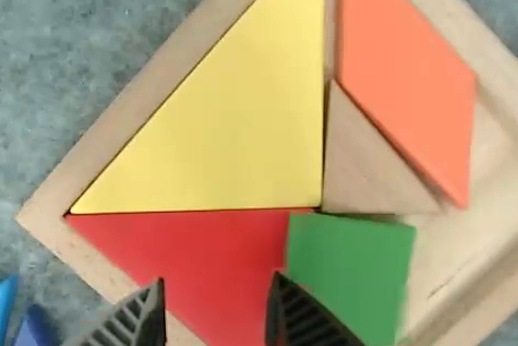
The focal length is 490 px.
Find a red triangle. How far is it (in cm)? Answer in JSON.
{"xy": [197, 260], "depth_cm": 13.7}
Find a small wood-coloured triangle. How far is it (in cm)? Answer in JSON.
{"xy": [363, 167], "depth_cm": 13.2}
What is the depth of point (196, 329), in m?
0.141
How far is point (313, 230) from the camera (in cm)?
13.3
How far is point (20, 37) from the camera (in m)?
0.135
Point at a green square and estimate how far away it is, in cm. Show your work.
Pixel: (352, 277)
Opposite edges: (285, 271), (407, 288)
Apparent size = sqrt((407 - 285)^2 + (288 - 271)^2) = 123 px
Real size: about 3.4 cm
Distance = focal length * real size / apparent size = 490 * 3.4 / 123 = 13.5 cm
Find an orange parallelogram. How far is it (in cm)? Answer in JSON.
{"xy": [405, 74], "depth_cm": 12.7}
